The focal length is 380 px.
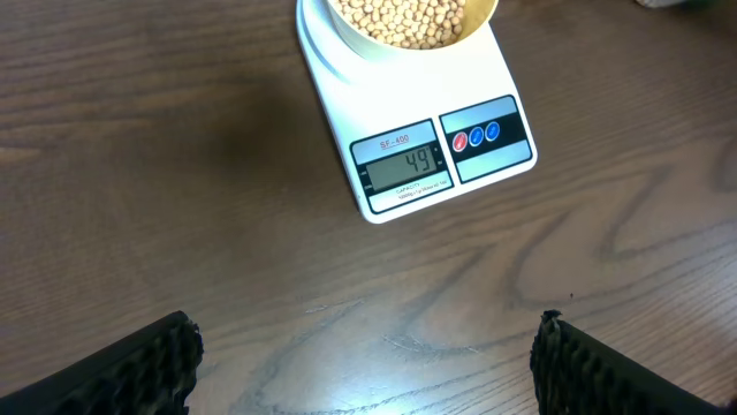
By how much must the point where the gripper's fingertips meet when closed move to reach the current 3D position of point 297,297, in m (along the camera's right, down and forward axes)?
(-0.052, 0.031, 0.174)

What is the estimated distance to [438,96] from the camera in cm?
28.5

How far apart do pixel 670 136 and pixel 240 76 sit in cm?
38.4

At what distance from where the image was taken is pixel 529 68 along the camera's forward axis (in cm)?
33.0

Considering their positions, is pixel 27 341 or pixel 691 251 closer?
pixel 27 341

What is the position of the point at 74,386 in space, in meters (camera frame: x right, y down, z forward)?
(-0.048, 0.029, 0.060)

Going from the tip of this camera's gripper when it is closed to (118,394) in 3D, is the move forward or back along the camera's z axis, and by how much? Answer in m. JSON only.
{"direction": "back", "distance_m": 0.025}

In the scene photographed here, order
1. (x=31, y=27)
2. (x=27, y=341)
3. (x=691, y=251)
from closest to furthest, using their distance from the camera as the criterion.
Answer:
(x=27, y=341)
(x=31, y=27)
(x=691, y=251)

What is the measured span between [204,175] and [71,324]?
0.129 meters

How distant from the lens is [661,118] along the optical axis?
1.129ft

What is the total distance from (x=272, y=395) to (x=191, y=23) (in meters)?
0.284

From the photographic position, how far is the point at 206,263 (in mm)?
263

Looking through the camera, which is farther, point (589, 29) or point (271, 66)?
point (589, 29)

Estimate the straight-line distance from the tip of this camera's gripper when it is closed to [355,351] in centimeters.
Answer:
18.8

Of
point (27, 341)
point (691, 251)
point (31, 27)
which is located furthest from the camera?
point (691, 251)

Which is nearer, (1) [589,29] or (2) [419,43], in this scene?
(2) [419,43]

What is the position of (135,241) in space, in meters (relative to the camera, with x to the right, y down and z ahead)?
(-0.164, 0.023, 0.258)

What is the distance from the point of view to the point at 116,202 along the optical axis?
26.0 cm

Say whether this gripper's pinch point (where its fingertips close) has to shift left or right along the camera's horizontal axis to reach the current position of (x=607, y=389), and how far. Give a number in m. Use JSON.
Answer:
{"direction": "right", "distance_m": 0.048}

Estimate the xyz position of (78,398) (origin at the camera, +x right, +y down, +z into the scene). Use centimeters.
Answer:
(-4.8, 3.1, 6.1)

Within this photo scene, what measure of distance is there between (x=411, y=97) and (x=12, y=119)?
28.2cm

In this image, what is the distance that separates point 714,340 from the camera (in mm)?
317

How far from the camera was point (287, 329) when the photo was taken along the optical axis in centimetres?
26.4

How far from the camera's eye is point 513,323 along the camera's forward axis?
0.291 m

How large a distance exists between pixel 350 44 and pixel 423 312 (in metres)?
0.199

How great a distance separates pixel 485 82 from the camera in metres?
0.294

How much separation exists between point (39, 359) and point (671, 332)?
472 mm
